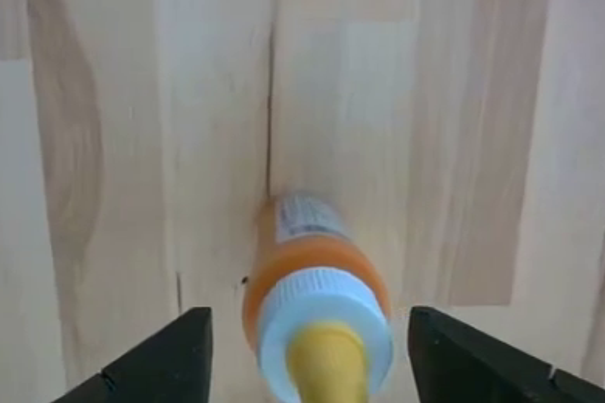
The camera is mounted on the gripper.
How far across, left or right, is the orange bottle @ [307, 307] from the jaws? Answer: left by 0.4 cm
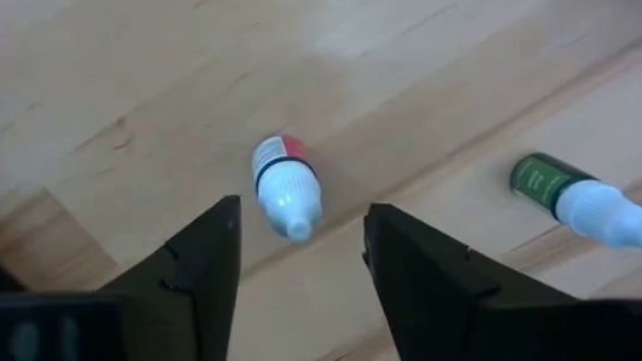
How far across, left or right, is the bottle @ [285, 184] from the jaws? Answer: left by 0.7 cm
